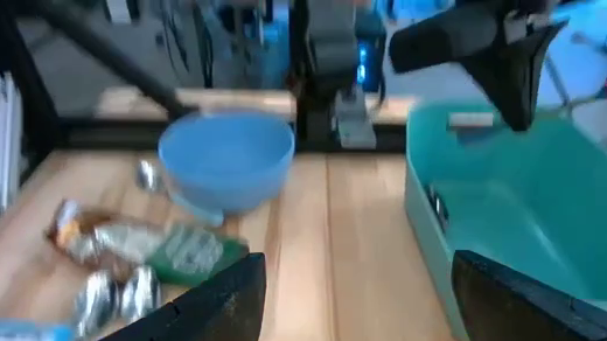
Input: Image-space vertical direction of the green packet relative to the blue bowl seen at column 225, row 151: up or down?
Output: Down.
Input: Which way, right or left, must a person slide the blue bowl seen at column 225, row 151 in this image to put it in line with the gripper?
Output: Right.
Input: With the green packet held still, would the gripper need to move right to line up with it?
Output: No.
